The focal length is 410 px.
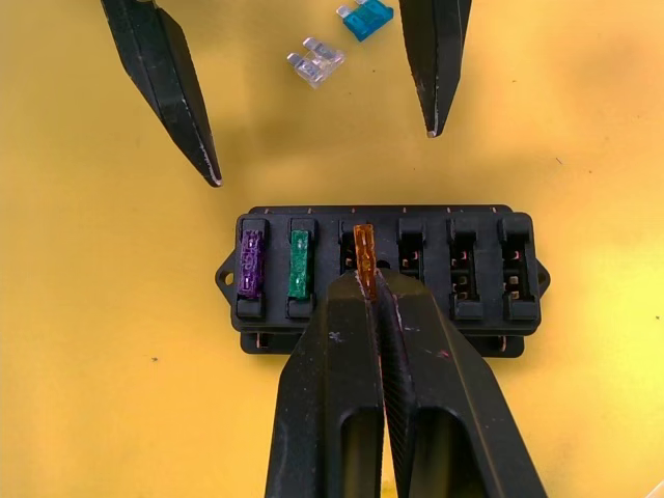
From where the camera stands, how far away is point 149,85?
114 mm

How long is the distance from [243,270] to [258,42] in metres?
0.109

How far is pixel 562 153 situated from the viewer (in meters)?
0.152

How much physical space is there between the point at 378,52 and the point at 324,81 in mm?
26

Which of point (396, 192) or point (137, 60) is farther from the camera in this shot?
point (396, 192)

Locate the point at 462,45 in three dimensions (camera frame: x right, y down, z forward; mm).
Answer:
(38, -59, 116)

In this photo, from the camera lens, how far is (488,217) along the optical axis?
119 mm

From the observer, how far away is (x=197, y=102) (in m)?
0.123

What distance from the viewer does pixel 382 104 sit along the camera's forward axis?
16.2cm

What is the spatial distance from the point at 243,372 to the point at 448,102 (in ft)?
0.365

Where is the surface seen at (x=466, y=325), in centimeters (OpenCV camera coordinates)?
(3.8, 2.2, 11.3)

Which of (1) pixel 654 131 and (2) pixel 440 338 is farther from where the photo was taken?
(1) pixel 654 131

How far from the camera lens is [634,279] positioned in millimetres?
138

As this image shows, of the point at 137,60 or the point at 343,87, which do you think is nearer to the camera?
the point at 137,60

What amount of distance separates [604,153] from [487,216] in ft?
0.236

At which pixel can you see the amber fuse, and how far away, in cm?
(361, 251), 10.6 cm

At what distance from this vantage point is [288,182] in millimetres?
155

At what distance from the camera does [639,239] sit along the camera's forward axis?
142mm
